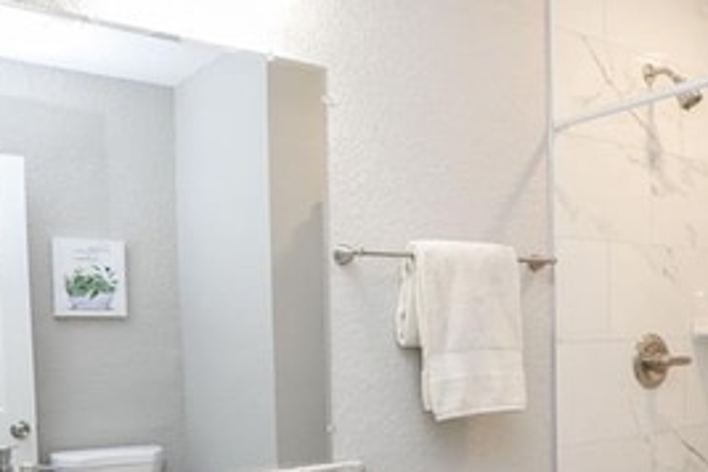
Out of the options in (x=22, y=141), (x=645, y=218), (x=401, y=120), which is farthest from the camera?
(x=645, y=218)

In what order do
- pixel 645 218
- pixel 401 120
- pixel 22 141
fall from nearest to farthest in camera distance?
pixel 22 141
pixel 401 120
pixel 645 218

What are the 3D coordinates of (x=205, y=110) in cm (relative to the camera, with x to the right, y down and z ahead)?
(-29, -25, 179)

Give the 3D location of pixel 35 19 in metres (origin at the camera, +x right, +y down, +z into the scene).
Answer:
(-0.56, -0.38, 1.66)

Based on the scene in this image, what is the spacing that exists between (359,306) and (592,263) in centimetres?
79

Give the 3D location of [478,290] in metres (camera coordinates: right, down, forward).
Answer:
(0.31, 0.13, 1.90)

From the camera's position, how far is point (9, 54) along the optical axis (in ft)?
5.36

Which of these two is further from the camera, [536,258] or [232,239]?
[536,258]

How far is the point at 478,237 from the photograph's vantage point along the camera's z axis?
2.09 m

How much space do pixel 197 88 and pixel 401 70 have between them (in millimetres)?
502

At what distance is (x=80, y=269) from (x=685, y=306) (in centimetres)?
180

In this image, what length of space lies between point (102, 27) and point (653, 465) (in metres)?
1.89

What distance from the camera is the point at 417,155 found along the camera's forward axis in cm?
201

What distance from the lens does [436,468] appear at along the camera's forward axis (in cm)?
196

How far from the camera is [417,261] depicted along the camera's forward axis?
187 cm

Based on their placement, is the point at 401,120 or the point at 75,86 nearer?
the point at 75,86

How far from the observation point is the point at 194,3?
5.92ft

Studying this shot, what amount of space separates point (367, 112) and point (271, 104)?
0.75 feet

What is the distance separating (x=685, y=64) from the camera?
2579 mm

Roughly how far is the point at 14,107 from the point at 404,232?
32.6 inches

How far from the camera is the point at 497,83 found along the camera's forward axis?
2.17 metres

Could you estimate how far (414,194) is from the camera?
1.99 metres

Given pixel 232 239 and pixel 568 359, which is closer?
pixel 232 239
